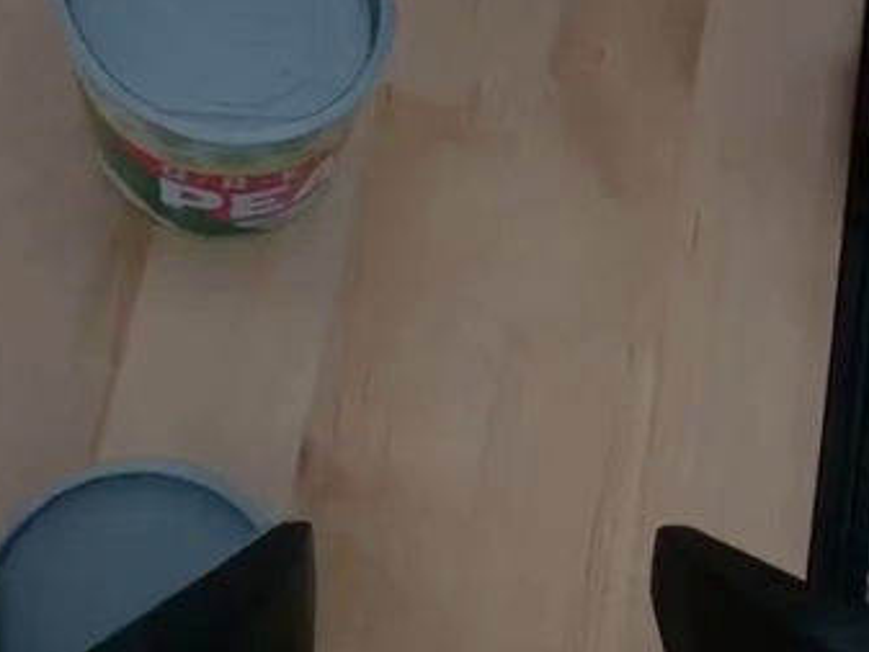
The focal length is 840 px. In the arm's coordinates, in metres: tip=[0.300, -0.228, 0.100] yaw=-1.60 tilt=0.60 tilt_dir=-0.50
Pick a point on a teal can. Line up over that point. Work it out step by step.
Teal can: at (91, 583)
Going straight down, the gripper lands at: (341, 571)
Gap right in the picture ≈ -0.056 m
Gap up in the picture ≈ -0.003 m
Picture right, in the arm's axes = (cos(yaw), sin(yaw)) = (cos(-1.60), sin(-1.60)) = (-0.029, -1.000)
Picture up, in the arm's axes = (-sin(yaw), cos(yaw)) = (1.000, -0.029)
Move = gap right × picture right + gap up × picture up = -0.056 × (-0.029, -1.000) + (-0.003) × (1.000, -0.029) = (-0.001, 0.056) m
New position = tip + move = (0.300, -0.228) + (-0.001, 0.056) = (0.299, -0.172) m
Distance to move = √((-0.001)² + 0.056²) = 0.056 m
Lined up already (within 0.02 m)? 0.056 ≥ 0.02, so no
